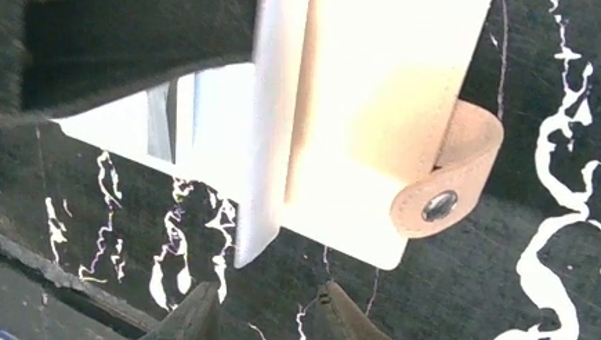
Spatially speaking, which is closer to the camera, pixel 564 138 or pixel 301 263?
pixel 564 138

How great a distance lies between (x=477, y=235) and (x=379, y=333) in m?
0.09

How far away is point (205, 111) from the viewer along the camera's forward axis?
20.1 centimetres

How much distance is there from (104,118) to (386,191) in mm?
107

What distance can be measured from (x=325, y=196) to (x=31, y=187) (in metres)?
0.16

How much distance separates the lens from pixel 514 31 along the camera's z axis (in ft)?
0.52

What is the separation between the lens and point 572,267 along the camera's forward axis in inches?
6.99

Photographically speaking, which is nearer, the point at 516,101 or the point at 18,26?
the point at 18,26

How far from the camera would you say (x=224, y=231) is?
0.780ft

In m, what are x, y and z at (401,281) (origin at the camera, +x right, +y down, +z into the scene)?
(0.035, 0.039, 0.209)

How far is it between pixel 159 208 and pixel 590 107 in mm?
166

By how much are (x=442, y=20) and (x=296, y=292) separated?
122 mm

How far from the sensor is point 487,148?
0.518 feet

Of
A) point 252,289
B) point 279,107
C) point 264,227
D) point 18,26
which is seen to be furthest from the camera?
point 252,289

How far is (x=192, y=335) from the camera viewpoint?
10.1cm

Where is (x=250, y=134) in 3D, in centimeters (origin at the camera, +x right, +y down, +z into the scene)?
(-1.5, -1.0, 18.1)

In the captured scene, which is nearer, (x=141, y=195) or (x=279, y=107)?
(x=279, y=107)

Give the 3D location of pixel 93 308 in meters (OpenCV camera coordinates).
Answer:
(-0.112, 0.075, 0.314)

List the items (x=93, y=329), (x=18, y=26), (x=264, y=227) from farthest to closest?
(x=93, y=329), (x=264, y=227), (x=18, y=26)

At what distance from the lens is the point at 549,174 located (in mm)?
169

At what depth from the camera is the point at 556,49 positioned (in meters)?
0.15

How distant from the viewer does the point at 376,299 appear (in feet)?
0.71
